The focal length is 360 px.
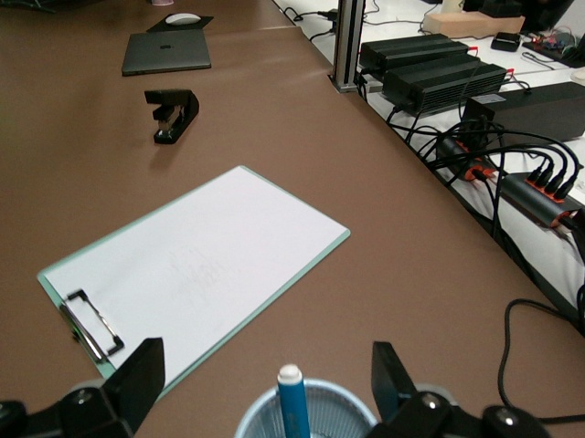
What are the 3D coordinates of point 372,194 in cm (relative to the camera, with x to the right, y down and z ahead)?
(11.4, -3.8, 51.9)

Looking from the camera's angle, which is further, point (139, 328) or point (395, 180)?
point (395, 180)

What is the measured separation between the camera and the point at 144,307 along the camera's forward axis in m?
0.371

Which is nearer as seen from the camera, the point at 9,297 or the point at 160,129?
the point at 9,297

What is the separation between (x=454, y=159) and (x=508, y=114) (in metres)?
0.128

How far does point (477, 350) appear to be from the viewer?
342mm

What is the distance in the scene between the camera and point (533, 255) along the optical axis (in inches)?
17.59

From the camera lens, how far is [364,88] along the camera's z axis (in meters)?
0.797

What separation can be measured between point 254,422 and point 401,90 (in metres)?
0.683

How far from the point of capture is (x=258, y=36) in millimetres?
1081

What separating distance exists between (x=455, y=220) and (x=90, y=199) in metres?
0.514

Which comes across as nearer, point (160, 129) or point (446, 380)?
point (446, 380)

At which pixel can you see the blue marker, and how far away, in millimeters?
[292, 404], 206 millimeters

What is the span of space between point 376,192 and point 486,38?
94.2 centimetres

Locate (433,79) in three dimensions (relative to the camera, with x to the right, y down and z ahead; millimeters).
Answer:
(281, -285, 710)

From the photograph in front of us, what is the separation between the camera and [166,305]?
1.225ft

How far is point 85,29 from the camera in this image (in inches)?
44.06

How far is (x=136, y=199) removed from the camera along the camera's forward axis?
0.505 meters
